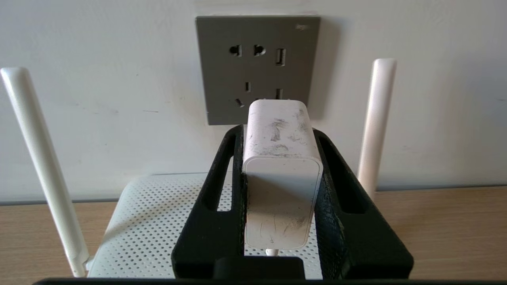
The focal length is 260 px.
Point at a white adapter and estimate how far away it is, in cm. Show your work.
Position in the image: (282, 163)
Endpoints: (245, 174), (321, 174)
Span in pixels = 321 - 245 = 76 px
Real span ≈ 2.8 cm
Depth = focal length · real span / span in pixels = 260 · 2.8 / 76 = 9.6 cm
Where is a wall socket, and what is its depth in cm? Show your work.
Position in the image: (258, 48)
Endpoints: (202, 70), (312, 70)
Span in pixels = 312 - 202 = 110 px
Real span ≈ 8.6 cm
Depth = focal length · real span / span in pixels = 260 · 8.6 / 110 = 20.3 cm
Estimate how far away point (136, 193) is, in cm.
25.2
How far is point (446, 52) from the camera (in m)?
0.22
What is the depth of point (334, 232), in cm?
7.8
